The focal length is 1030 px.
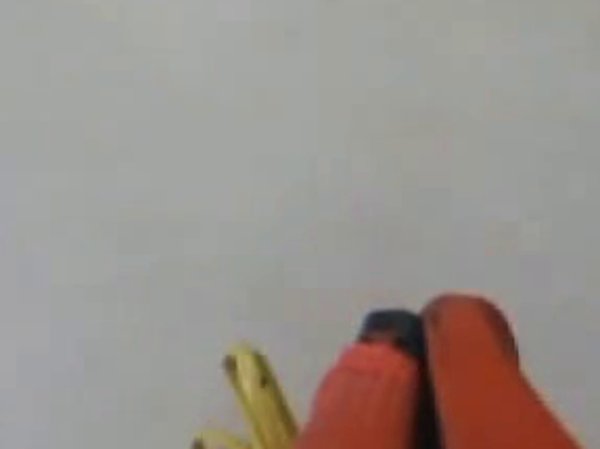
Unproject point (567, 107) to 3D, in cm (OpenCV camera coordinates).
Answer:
(11.2, -4.9, 42.1)

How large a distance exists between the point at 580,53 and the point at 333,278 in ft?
0.48

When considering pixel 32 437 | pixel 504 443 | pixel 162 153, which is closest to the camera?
pixel 504 443

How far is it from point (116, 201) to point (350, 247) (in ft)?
0.34

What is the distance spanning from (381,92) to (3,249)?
168 mm

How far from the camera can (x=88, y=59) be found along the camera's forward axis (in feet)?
1.58

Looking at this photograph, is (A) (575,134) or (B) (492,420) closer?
(B) (492,420)

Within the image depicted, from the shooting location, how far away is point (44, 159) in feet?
1.51

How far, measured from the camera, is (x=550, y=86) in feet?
1.40

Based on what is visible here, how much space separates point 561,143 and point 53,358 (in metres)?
0.22

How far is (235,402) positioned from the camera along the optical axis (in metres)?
0.39

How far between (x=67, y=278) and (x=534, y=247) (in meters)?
0.19

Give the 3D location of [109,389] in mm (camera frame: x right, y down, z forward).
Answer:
(-69, 60, 403)

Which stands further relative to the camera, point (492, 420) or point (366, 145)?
point (366, 145)

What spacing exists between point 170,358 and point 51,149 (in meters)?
0.12

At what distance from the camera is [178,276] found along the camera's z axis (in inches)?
16.58

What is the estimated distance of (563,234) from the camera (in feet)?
1.30

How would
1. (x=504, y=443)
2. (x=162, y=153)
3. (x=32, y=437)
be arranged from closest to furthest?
(x=504, y=443)
(x=32, y=437)
(x=162, y=153)

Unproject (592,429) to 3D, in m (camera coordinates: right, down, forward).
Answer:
(0.102, 0.072, 0.362)

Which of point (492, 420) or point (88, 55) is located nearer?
point (492, 420)

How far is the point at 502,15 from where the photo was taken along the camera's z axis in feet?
1.47

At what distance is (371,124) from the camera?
43.7cm

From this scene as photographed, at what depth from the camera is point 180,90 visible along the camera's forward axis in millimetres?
464
